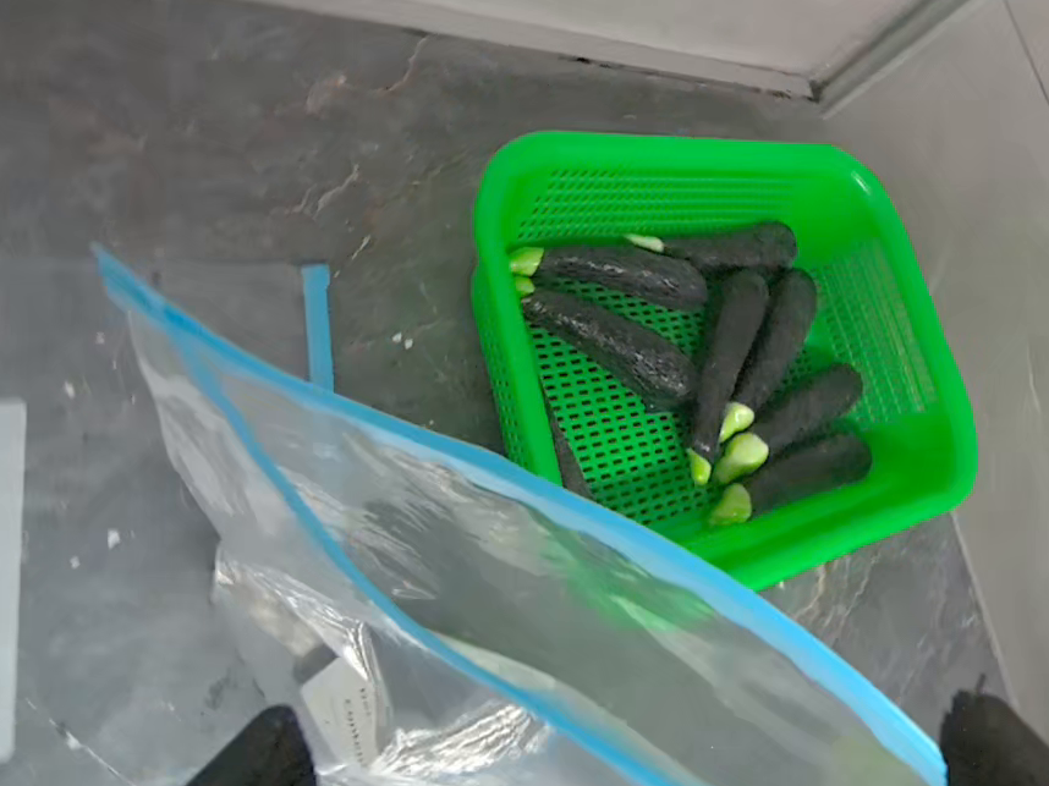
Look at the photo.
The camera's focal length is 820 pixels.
Does a 7 in opening suffice to grasp the green basket across its width? Write 1 for yes and 0 for no.
0
Say how far the green basket at pixel <566, 185> is from the eggplant at pixel <737, 322>. Roughly is fine.
7 in
What's the z-distance of the eggplant at pixel <737, 322> from the camera? Roughly is fine.
23 in
